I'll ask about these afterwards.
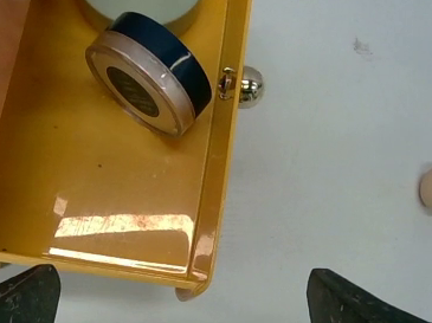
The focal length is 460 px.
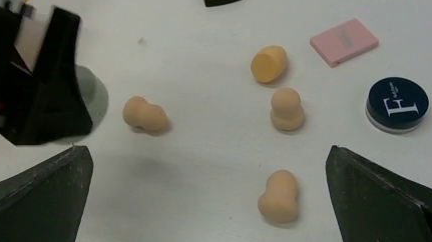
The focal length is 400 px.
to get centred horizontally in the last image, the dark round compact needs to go left.
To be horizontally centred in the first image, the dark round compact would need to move right.
